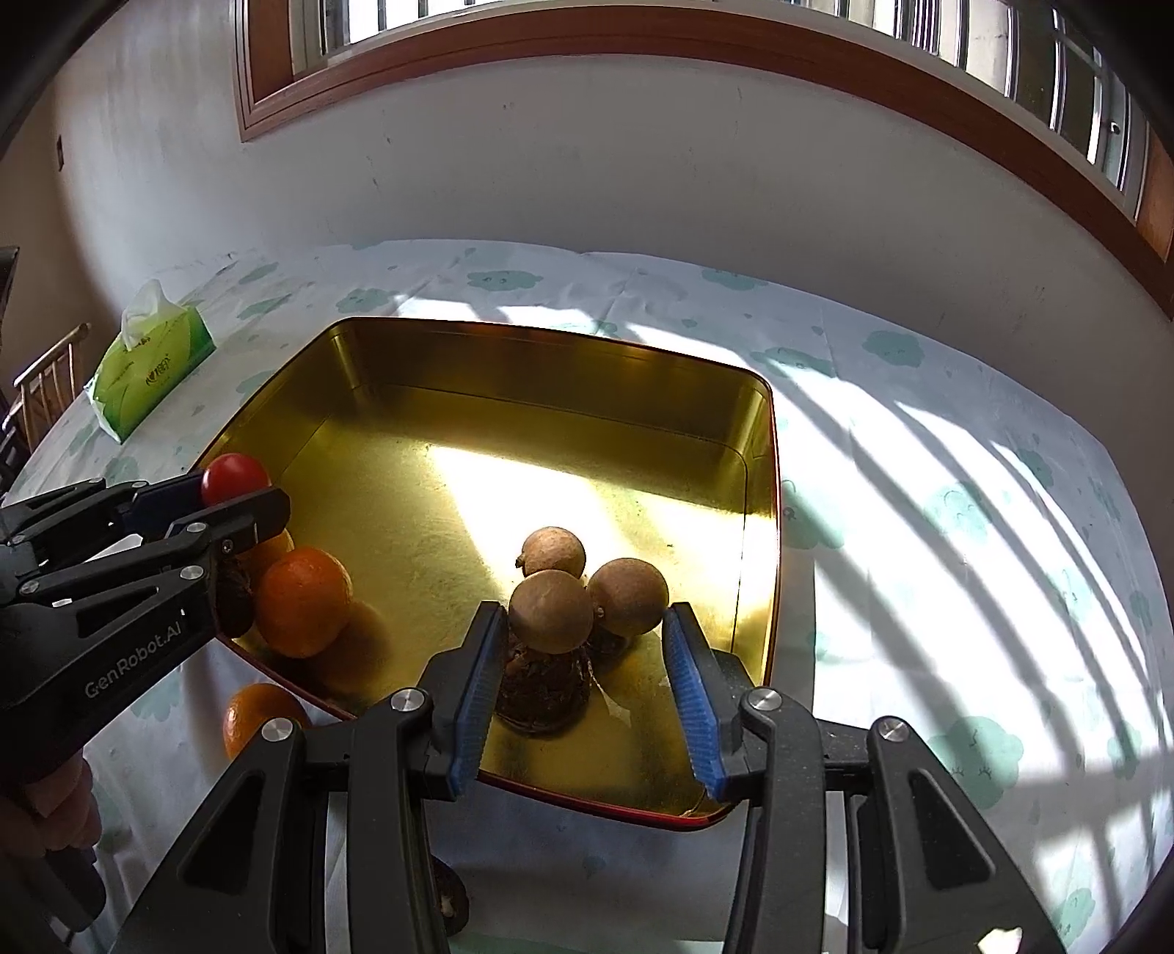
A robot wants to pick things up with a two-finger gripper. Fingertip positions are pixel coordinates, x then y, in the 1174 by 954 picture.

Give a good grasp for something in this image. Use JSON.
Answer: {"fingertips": [[588, 853], [606, 765]]}

